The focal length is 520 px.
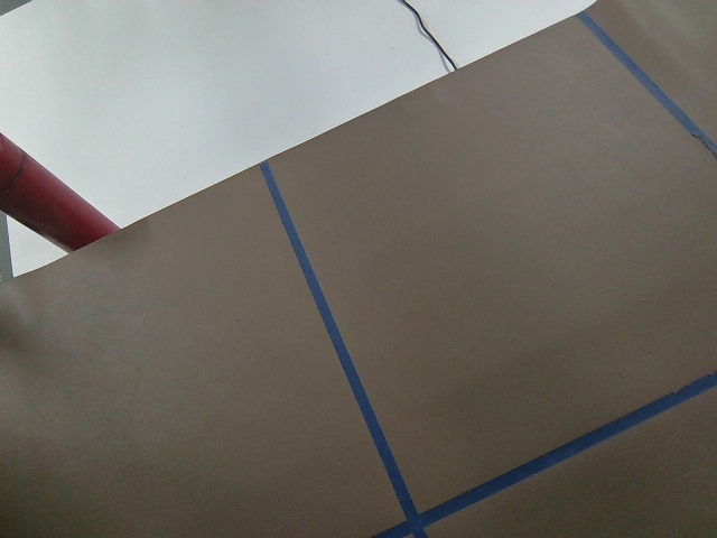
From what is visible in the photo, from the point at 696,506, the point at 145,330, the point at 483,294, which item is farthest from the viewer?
the point at 145,330

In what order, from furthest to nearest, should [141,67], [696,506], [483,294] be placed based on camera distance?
[141,67]
[483,294]
[696,506]

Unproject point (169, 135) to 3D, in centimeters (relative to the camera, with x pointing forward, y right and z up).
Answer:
(78.0, -28.3, 20.5)

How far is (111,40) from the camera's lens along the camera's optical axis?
89.2 cm

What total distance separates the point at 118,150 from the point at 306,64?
31.2cm

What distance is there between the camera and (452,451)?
0.43 meters

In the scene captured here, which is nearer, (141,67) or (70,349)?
(70,349)

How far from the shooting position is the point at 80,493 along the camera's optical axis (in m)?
0.47

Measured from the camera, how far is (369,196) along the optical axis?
21.50 inches

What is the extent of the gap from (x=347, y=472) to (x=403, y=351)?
0.11 meters

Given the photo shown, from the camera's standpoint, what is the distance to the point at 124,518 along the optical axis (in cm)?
45.9

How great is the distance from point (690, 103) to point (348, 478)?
0.49 metres

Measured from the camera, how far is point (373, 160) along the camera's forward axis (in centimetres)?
56.3

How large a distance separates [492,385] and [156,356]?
0.32 m

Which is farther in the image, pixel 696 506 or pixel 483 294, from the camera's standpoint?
pixel 483 294

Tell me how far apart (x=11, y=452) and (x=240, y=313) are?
0.846 feet

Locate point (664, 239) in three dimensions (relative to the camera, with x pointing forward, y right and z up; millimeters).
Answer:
(470, 276, 29)

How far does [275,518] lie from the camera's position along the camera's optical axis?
0.44m

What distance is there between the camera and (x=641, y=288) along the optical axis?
457mm

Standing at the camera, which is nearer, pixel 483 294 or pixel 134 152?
pixel 483 294

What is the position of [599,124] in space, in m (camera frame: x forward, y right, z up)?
(0.530, 0.245, 0.150)

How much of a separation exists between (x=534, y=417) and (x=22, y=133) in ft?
2.85

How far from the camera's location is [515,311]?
46.9 cm
